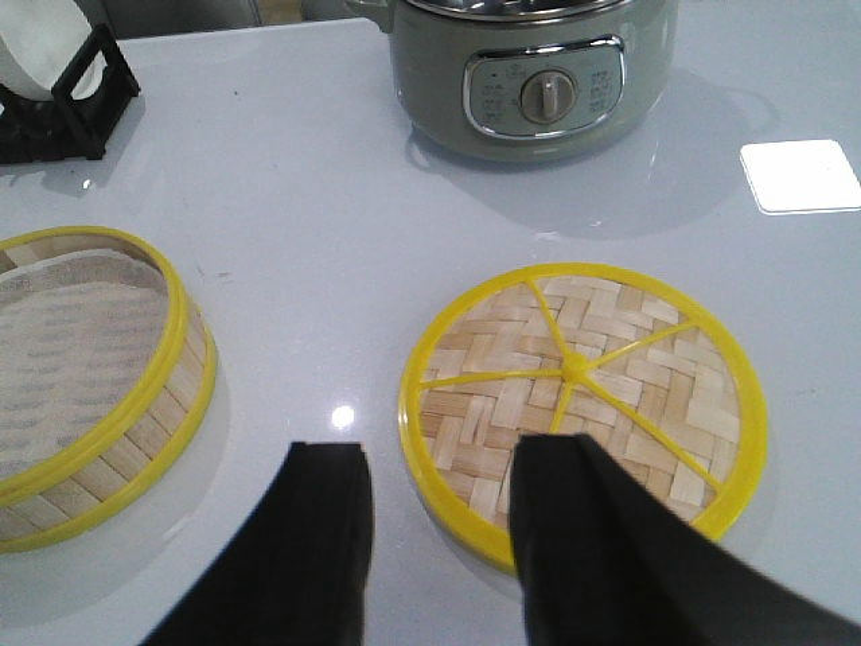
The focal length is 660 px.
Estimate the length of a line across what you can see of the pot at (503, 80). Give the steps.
Real size: about 22.1 cm
Opposite edges: (394, 80), (665, 80)
Size in the image = 665 - 394 = 271 px
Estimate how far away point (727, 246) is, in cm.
49.1
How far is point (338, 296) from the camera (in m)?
0.505
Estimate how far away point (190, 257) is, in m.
0.551
